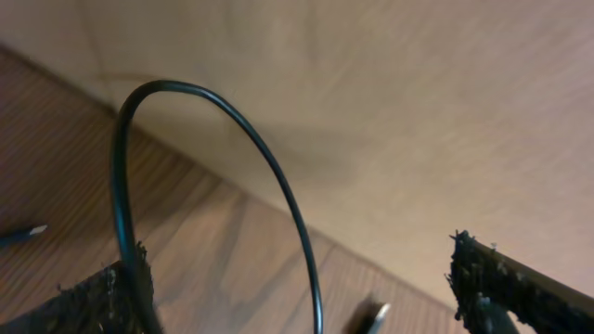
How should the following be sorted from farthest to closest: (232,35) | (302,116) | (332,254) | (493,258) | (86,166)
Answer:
1. (332,254)
2. (86,166)
3. (302,116)
4. (232,35)
5. (493,258)

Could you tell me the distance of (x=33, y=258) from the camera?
0.175 metres

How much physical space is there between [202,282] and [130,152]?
0.340 feet

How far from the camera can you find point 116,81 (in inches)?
7.65

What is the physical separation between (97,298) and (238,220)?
0.496 ft

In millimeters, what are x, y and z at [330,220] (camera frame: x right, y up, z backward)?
(26, -39, -217)

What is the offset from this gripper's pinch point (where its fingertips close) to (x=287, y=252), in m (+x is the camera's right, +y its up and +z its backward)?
(-0.005, -0.030, -0.132)

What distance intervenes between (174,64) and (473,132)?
5.56 inches

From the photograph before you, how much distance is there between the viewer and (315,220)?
8.97 inches

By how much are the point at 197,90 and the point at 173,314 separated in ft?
0.457

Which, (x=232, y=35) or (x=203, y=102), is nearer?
(x=232, y=35)

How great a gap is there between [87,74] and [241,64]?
141 millimetres

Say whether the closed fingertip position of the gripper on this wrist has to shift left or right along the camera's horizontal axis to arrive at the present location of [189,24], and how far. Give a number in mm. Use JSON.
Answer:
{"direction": "left", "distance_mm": 44}

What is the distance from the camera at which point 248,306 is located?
205mm

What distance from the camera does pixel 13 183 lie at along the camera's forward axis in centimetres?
18.4

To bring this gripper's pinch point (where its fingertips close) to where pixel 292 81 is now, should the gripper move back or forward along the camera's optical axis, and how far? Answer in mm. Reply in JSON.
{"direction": "forward", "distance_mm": 34}

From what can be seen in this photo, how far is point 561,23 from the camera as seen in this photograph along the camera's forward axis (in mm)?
72

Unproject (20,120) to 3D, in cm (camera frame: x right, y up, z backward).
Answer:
(-18.1, 3.0, -19.8)

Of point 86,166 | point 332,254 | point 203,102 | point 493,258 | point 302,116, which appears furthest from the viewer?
point 332,254

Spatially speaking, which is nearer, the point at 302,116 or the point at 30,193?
the point at 302,116

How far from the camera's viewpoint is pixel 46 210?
185mm

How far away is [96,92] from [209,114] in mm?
100

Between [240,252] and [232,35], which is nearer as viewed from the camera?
[232,35]

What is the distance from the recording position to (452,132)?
11.4 centimetres

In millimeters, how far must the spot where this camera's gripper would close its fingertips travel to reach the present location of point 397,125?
72

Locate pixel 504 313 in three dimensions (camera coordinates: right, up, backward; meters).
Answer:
(0.047, -0.033, -0.066)

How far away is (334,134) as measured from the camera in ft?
0.476
